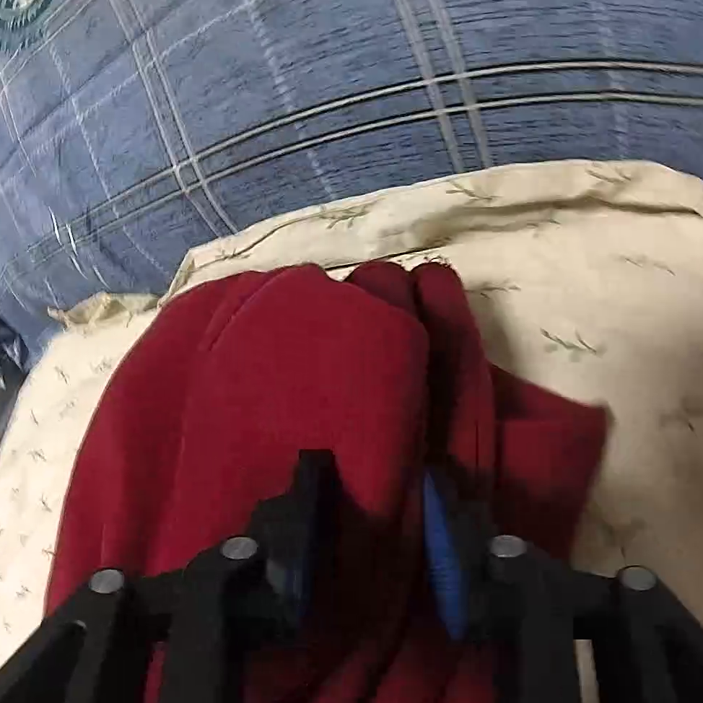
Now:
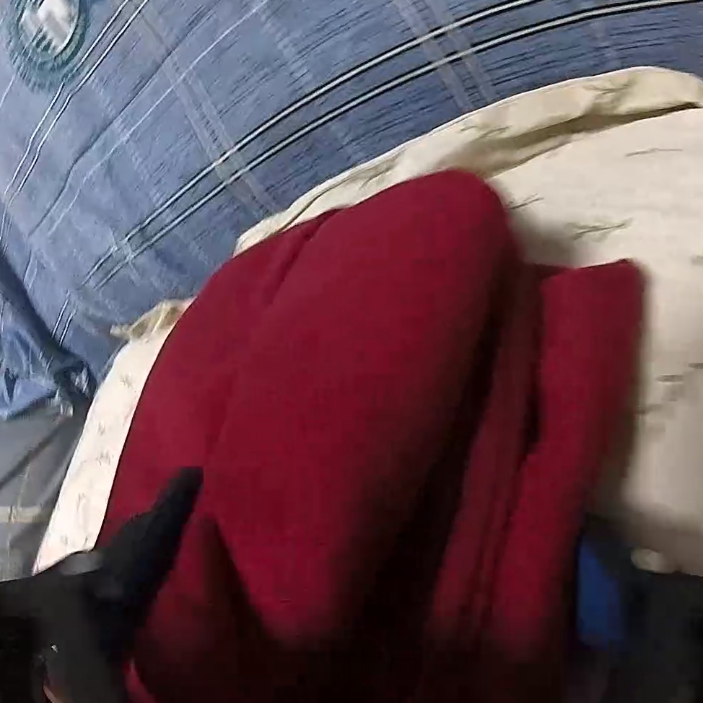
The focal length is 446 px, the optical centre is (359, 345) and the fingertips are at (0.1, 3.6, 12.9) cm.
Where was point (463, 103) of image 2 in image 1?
[455, 159]
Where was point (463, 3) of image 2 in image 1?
[482, 52]
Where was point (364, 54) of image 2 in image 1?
[359, 84]
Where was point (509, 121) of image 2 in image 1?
[500, 191]
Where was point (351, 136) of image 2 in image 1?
[327, 168]
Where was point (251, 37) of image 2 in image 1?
[235, 37]
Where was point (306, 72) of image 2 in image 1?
[290, 89]
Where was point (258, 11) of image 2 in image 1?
[248, 8]
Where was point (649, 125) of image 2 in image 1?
[641, 225]
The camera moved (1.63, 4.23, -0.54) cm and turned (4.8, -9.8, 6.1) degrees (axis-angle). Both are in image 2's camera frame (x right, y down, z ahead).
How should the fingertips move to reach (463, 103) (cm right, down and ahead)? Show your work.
In image 1: (455, 159)
Lens distortion: too large to triangulate
Depth by eye ≈ 18.9 cm
Right of the camera ≈ 5.0 cm
Down from the camera ≈ -11.7 cm
Offset = (right, down, depth) - fingertips = (5.0, -11.7, 18.9) - (0.1, 3.6, 12.9) = (4.9, -15.3, 6.0) cm
Between the fingers? no
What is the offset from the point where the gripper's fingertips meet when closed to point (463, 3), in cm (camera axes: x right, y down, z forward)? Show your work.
In image 1: (482, 52)
Lens distortion: too large to triangulate
Depth by eye ≈ 15.5 cm
Right of the camera ≈ 4.8 cm
Down from the camera ≈ -15.6 cm
Offset = (right, down, depth) - fingertips = (4.8, -15.6, 15.5) - (0.1, 3.6, 12.9) = (4.7, -19.2, 2.6) cm
Between the fingers? no
